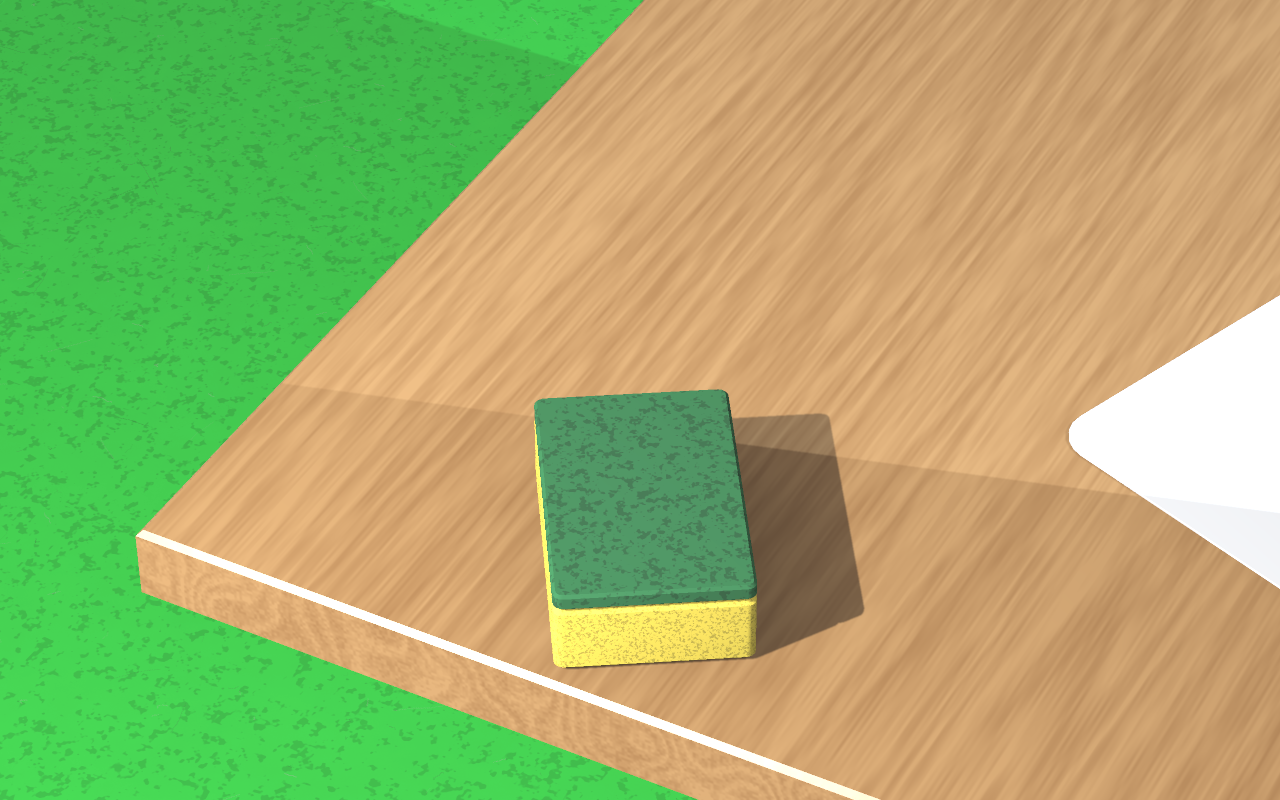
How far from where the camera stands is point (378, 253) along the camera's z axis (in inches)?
111.03

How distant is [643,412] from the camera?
1.33 m

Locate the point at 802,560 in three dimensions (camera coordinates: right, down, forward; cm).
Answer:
(5.3, 5.3, 131.8)

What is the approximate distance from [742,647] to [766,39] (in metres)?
0.35

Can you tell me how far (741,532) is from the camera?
128.0 cm

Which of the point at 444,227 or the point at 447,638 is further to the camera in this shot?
the point at 444,227

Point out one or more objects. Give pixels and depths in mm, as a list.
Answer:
- sponge [644,529]: 1282 mm

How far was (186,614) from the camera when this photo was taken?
8.302 ft

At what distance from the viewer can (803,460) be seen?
1.36 metres

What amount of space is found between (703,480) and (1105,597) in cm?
13.6

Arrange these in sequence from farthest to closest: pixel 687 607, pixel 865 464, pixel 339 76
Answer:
1. pixel 339 76
2. pixel 865 464
3. pixel 687 607

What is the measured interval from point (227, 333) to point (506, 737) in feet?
1.46

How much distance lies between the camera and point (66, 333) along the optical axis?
275.1 cm

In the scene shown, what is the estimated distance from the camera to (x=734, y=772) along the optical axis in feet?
4.12

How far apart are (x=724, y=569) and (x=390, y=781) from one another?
46.27 inches

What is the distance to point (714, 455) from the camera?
1.31 metres

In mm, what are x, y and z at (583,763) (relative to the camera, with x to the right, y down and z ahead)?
(-34, 219, 2427)

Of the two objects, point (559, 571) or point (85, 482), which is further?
point (85, 482)
